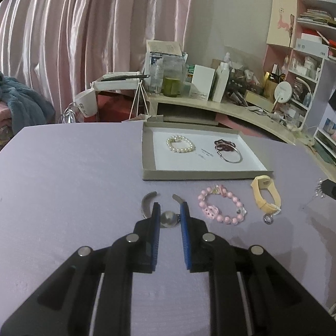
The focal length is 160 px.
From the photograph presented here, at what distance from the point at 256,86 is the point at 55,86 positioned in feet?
4.774

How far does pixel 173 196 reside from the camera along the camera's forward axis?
0.859 feet

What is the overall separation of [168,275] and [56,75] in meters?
1.212

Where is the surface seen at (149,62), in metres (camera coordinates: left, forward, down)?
(0.100, 0.699, -0.559)

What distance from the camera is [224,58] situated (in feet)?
2.958

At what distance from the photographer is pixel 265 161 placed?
15.62 inches

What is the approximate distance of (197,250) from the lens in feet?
0.224

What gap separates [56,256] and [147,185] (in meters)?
0.194

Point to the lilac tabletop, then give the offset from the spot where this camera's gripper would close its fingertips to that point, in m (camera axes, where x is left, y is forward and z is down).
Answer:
(54, 181), offset (0.221, 0.121, -0.010)

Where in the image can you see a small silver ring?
(268, 219)

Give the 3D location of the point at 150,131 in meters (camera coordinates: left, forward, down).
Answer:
(0.048, 0.417, -0.097)

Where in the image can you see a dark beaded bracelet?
[224, 145]

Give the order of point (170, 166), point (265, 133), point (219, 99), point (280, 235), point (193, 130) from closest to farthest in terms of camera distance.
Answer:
point (280, 235) → point (170, 166) → point (193, 130) → point (265, 133) → point (219, 99)

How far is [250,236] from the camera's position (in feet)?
0.714

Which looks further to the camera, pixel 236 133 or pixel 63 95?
pixel 63 95

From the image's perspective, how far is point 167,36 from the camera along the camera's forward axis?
0.798m

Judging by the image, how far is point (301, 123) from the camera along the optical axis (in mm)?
723

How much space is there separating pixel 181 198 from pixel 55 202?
8.68 inches

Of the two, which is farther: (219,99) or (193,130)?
(219,99)

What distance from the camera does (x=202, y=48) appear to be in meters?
0.865

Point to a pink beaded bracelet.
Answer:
(221, 208)

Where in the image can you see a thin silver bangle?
(230,156)

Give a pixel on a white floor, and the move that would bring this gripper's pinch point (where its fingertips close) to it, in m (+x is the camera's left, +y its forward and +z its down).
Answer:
[179, 162], offset (-0.024, 0.210, -0.048)
